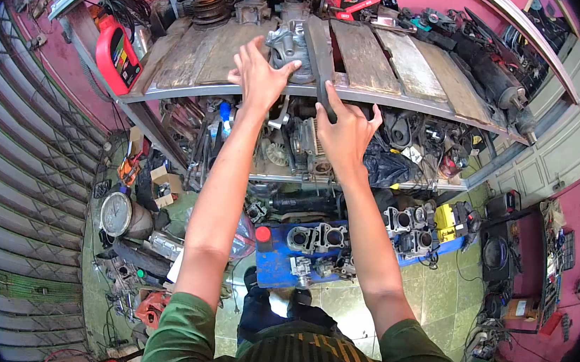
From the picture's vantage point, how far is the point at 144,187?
145.3 centimetres

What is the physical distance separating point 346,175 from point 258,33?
0.532m

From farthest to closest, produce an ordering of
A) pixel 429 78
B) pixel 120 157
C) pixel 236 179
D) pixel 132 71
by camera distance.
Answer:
pixel 120 157
pixel 429 78
pixel 132 71
pixel 236 179

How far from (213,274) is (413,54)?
82.5cm

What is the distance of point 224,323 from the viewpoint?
1128mm

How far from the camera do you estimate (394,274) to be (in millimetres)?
316

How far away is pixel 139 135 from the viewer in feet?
4.641

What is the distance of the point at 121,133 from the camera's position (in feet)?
4.984

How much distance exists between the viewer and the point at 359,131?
33.0cm

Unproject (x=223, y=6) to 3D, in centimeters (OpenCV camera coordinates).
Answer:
(-22.0, -59.3, 53.6)

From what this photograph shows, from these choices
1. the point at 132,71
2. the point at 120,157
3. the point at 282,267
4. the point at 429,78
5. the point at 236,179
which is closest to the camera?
the point at 236,179

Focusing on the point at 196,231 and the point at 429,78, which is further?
the point at 429,78

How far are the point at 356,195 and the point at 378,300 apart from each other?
193 millimetres

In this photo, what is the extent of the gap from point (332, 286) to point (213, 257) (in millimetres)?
1179

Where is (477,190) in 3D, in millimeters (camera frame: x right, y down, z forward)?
(1800, 90, 1494)

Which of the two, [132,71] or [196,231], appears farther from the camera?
[132,71]

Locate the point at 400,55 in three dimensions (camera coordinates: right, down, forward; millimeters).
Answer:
(358, -400, 547)

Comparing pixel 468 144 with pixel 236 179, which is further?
pixel 468 144

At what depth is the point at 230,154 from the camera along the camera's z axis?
336 mm

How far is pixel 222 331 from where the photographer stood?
3.643 feet

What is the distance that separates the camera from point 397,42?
58.3cm

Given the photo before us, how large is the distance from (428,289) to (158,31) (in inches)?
88.45

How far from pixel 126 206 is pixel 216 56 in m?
1.149
